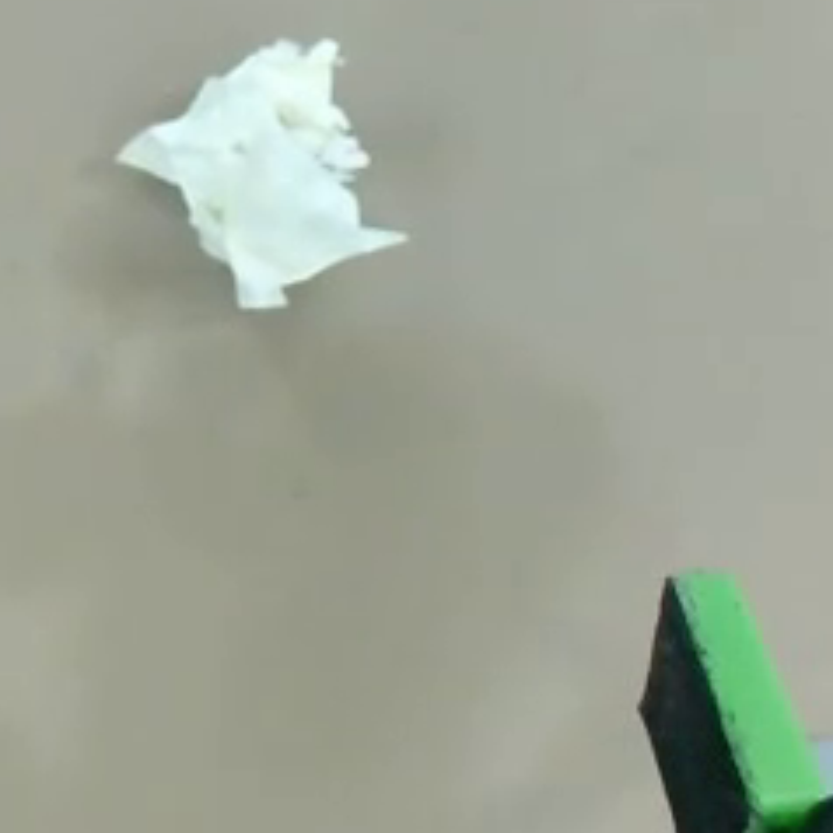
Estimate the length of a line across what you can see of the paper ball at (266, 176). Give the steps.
True size ≈ 5.5 cm
Opposite edges: (213, 77), (317, 272)
Size in pixels = sqrt((317 - 213)^2 + (272 - 77)^2) = 221 px
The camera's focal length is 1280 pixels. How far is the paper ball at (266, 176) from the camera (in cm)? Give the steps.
Depth = focal length * true size / size in pixels = 1280 * 5.5 / 221 = 31.9 cm
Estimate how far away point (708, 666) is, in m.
0.112
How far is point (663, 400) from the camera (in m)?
0.326
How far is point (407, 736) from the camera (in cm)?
32.3
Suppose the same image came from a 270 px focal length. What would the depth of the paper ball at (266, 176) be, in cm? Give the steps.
Depth = focal length * true size / size in pixels = 270 * 5.5 / 221 = 6.7 cm
